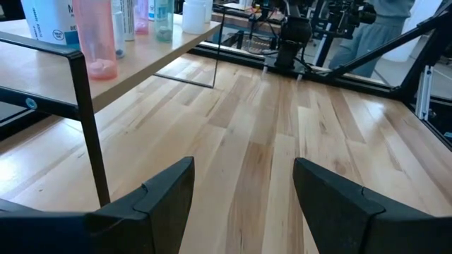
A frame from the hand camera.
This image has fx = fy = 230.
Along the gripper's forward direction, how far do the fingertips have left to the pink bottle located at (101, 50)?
approx. 0.081 metres
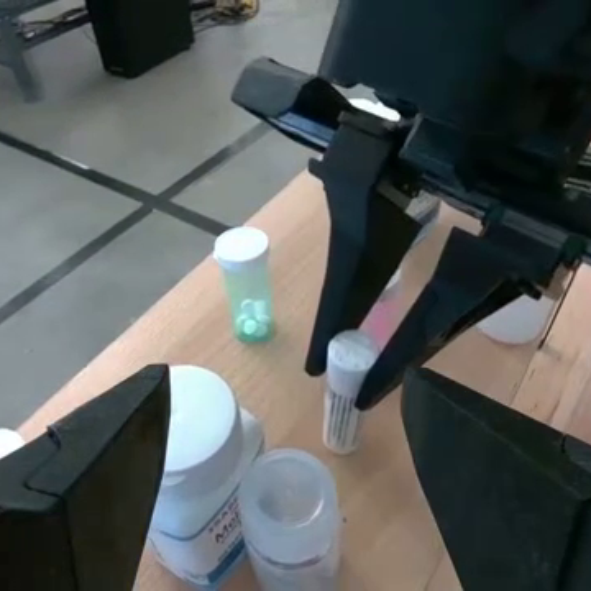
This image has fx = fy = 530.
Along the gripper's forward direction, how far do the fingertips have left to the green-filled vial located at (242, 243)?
approx. 0.157 metres
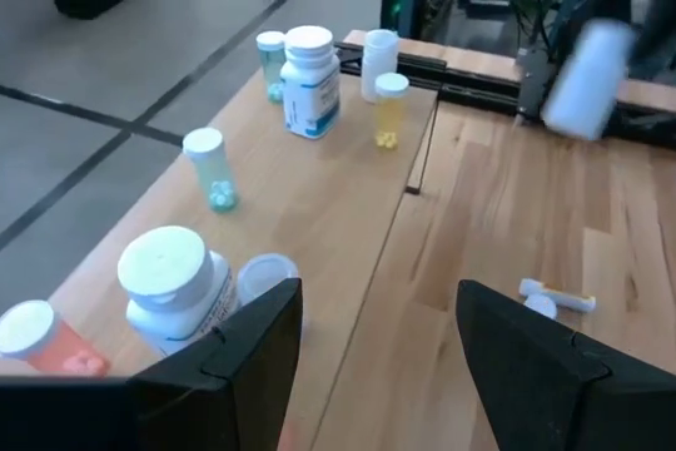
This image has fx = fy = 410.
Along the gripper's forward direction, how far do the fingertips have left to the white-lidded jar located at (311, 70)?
approx. 0.255 metres
